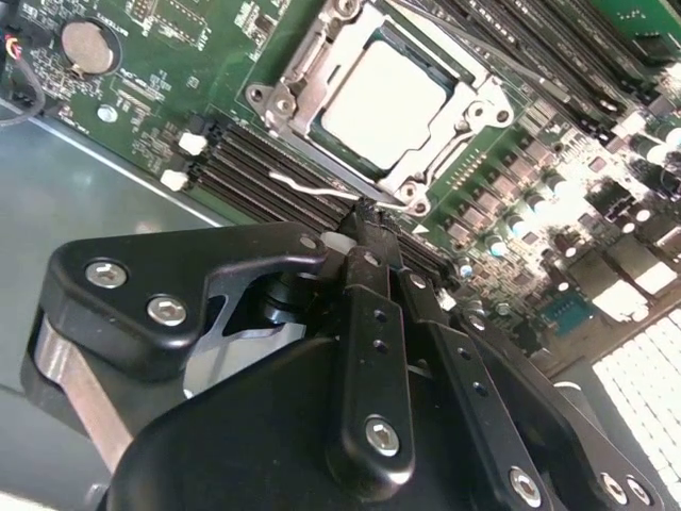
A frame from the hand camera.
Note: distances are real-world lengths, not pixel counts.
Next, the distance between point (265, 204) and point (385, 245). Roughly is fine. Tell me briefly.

Roughly 4 inches.

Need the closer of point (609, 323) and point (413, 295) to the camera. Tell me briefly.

Point (413, 295) is closer to the camera.

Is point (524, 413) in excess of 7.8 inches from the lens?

Nope.

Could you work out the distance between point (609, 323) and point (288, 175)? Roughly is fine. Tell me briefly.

7 inches or so.

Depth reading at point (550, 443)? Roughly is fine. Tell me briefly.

It's roughly 3 inches from the lens.

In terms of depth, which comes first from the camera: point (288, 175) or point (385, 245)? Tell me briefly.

point (385, 245)

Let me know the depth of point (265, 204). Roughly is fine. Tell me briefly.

About 8 inches from the camera.

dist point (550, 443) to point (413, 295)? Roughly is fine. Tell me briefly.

~2 inches

